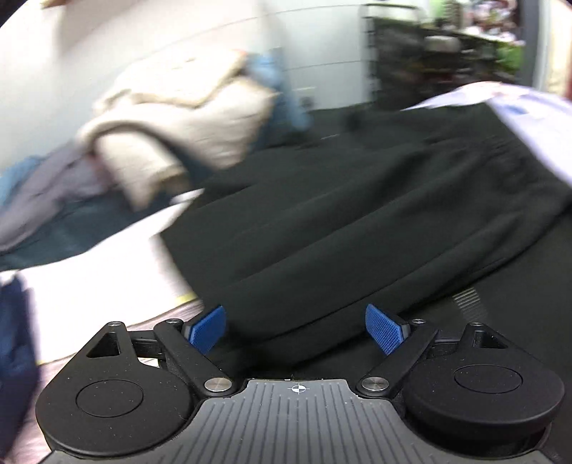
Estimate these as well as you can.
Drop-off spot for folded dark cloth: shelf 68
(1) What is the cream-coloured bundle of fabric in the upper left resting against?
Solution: A pale wall
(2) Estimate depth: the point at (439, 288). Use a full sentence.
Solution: The image puts the point at (439, 288) at a depth of 18.5 centimetres.
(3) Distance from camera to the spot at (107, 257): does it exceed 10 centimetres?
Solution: Yes
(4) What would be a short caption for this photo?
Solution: Robot gripper over a pile of clothes
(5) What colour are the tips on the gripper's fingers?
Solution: Blue
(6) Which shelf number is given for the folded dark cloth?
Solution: The folded dark cloth should go to shelf 68.
